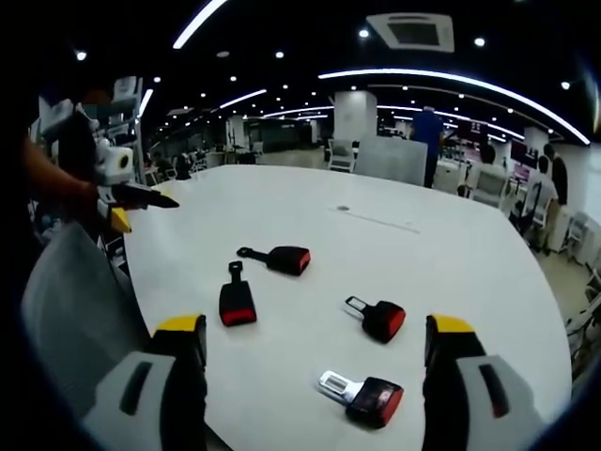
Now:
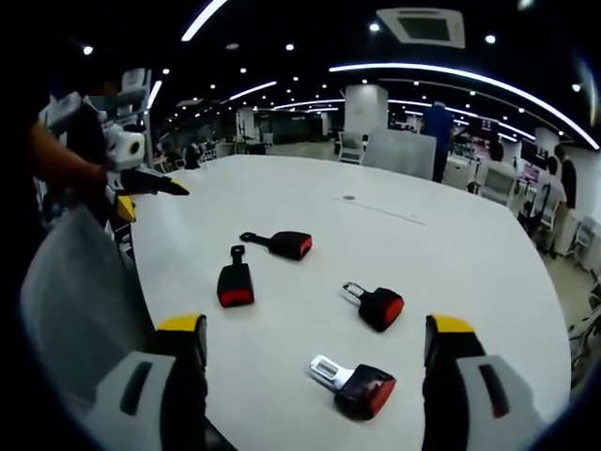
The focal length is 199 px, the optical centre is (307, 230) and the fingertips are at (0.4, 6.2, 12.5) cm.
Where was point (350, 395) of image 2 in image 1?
[361, 407]
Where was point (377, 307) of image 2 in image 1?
[381, 320]
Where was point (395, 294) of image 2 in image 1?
[397, 306]
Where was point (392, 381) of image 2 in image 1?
[400, 390]
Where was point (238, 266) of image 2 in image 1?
[237, 284]
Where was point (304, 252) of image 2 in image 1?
[303, 267]
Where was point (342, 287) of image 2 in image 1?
[344, 301]
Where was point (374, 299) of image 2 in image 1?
[376, 312]
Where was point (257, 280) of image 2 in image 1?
[257, 297]
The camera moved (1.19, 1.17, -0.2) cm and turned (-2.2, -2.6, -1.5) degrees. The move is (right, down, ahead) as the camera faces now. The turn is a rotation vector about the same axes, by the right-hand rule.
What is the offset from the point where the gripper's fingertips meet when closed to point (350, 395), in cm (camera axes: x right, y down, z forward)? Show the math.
Same point in image 1: (361, 407)
Lens distortion: too large to triangulate
Depth ≈ 12.4 cm
Right of the camera ≈ 3.7 cm
Down from the camera ≈ 14.3 cm
Offset = (right, down, depth) − fingertips = (3.7, 14.3, 12.4) − (0.4, 6.2, 12.5) = (3.3, 8.1, -0.1) cm
Would the fingertips close on that exact spot? no
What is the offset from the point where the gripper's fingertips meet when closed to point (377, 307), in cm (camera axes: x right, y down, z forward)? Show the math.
Same point in image 1: (381, 320)
Lens distortion: too large to triangulate
Depth ≈ 21.1 cm
Right of the camera ≈ 8.3 cm
Down from the camera ≈ 9.1 cm
Offset = (right, down, depth) − fingertips = (8.3, 9.1, 21.1) − (0.4, 6.2, 12.5) = (7.9, 2.9, 8.6) cm
Would the fingertips close on that exact spot? no
